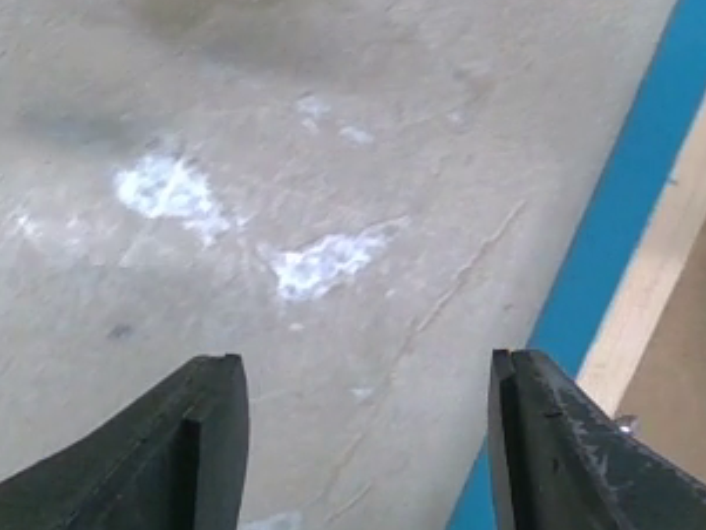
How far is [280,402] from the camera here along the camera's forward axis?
21.7 cm

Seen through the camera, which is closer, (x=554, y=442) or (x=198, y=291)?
(x=554, y=442)

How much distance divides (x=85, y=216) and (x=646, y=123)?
4.45 inches

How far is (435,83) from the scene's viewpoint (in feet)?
0.63

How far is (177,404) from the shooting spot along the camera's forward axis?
0.392 ft

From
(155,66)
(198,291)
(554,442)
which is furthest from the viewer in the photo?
(198,291)

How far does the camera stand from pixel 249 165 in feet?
0.62

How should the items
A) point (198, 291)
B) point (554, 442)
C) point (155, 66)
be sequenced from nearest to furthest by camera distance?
point (554, 442)
point (155, 66)
point (198, 291)

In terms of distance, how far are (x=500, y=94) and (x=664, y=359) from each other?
8.1 cm

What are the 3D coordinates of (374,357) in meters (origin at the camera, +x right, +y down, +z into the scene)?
(0.005, 0.020, 0.219)

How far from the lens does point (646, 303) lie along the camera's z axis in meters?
0.21

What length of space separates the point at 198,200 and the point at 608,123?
8.7 cm

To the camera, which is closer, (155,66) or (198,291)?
(155,66)

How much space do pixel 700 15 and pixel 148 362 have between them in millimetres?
130

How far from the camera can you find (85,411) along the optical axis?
0.667 feet

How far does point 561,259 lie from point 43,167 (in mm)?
111

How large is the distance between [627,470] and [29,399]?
13.5 cm

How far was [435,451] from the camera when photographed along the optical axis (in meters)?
0.24

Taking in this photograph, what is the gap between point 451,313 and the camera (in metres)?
0.22

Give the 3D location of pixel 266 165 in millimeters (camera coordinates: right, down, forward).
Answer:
(-16, -19, 190)

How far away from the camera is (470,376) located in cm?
23.0

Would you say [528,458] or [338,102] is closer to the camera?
[528,458]

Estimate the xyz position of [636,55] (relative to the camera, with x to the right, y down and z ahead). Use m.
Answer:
(0.059, -0.044, 0.204)
